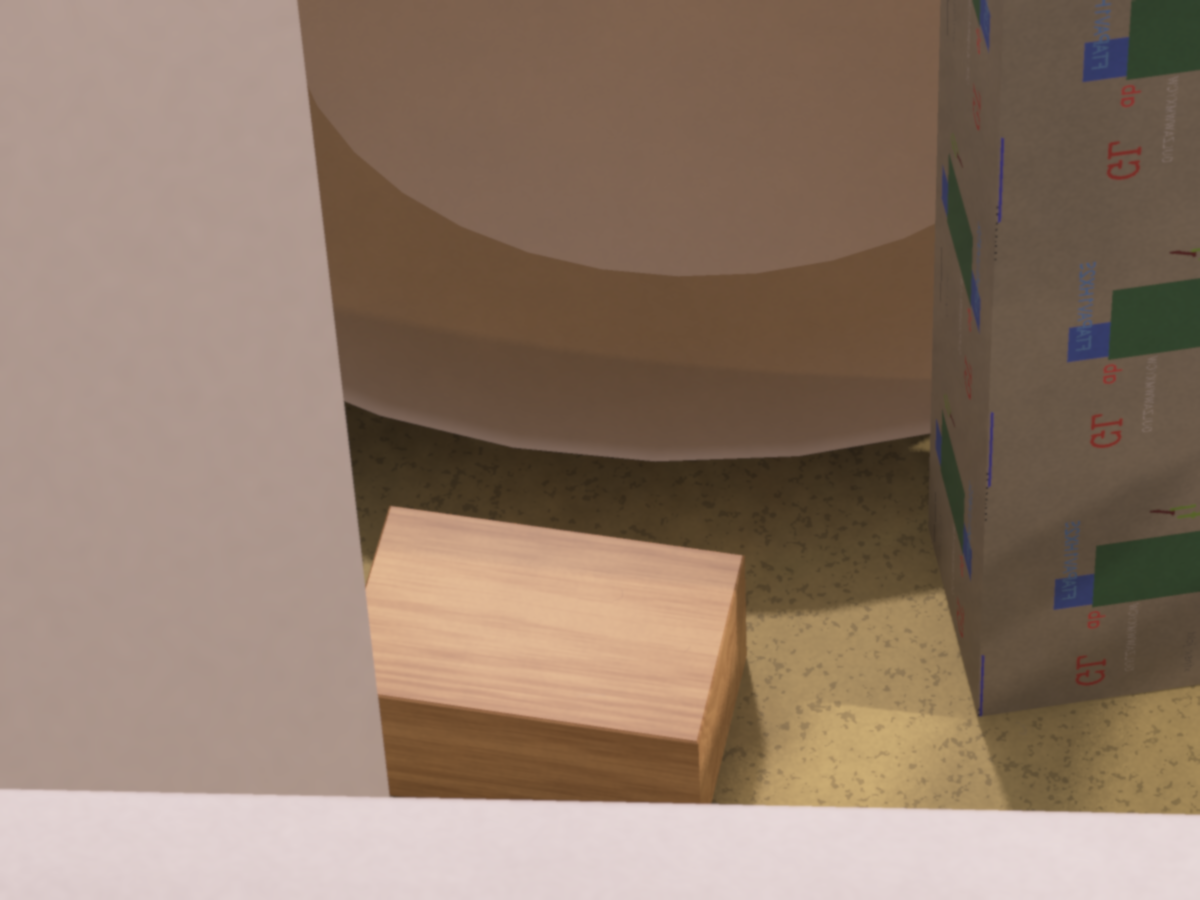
So how far away from us is the block located at (552, 662) in this picture? Tell me briefly.

The distance from the camera to the block located at (552, 662) is 29 inches.

How far is the point at (142, 259) from the block located at (552, 662)? Tell me briefly.

Going straight from the point at (142, 259) to the block located at (552, 662) covers 9 inches.

How far is the point at (467, 54) away from the point at (133, 101)? Tell me briefly.

Measured in 3D, the distance from the point at (467, 54) to the point at (133, 101) is 13 inches.

